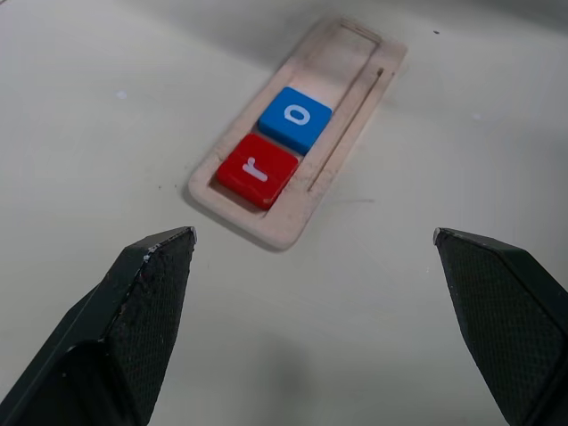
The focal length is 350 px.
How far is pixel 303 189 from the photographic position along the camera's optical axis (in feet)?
0.578

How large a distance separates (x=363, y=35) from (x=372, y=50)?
1.4 centimetres

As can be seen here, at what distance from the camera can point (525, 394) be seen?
2.58 inches

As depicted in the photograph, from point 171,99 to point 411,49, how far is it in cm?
16.0

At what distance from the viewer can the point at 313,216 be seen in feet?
0.570

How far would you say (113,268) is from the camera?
70 millimetres

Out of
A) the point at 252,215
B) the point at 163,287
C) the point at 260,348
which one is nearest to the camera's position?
the point at 163,287

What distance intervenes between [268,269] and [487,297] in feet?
0.317

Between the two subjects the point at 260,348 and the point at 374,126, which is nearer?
the point at 260,348

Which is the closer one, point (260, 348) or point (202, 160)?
point (260, 348)

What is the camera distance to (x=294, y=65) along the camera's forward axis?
20.9cm

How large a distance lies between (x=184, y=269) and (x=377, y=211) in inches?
4.52

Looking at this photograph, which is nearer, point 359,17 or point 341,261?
point 341,261

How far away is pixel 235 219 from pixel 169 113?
6.7 cm

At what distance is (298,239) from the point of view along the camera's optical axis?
0.548ft

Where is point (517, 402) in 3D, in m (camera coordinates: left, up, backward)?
(-0.045, -0.037, -0.068)

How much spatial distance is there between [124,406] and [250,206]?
0.373 ft

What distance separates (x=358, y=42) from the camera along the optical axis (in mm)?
226

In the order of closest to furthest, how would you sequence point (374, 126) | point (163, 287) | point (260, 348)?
point (163, 287), point (260, 348), point (374, 126)

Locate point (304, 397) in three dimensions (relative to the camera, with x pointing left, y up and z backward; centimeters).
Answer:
(-0.8, -7.1, -13.4)

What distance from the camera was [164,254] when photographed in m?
0.079

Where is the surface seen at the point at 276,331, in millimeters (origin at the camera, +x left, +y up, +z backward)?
(3, -49, -146)

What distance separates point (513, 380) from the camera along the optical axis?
69mm
